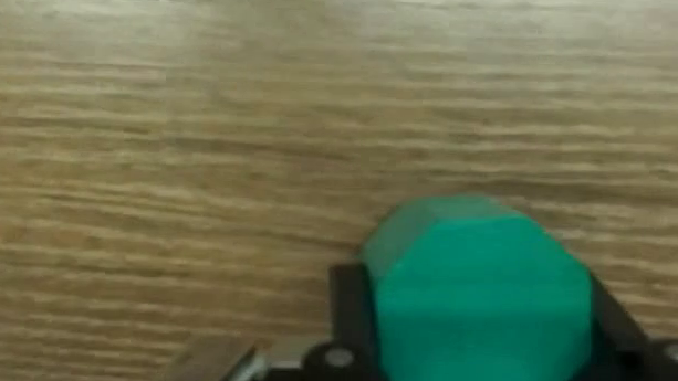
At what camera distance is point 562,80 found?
0.653 feet

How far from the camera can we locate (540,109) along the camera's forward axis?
0.200 meters

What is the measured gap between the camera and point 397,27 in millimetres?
199

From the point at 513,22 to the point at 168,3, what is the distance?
83 millimetres

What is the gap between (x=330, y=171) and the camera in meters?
0.200

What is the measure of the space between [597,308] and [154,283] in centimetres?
10.6

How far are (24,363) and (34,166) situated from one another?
1.97 inches

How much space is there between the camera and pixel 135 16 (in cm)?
19.8

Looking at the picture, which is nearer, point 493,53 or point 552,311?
point 552,311

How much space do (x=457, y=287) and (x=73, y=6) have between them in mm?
116

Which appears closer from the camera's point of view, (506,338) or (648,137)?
(506,338)

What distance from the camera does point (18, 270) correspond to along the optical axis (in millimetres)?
201

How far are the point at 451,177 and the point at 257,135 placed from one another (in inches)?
1.92

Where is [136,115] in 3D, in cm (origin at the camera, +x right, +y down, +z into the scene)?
(-5.0, -1.8, 19.9)

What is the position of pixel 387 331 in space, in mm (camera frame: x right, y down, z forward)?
(9, 27, 154)

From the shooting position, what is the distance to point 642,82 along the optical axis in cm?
19.9

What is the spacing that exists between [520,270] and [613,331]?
0.020 meters

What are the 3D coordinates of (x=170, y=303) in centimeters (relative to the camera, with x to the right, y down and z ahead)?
(-4.2, 2.8, 20.1)

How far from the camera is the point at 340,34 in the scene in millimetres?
199

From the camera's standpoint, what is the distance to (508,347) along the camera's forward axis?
0.506 ft

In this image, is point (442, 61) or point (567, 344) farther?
point (442, 61)
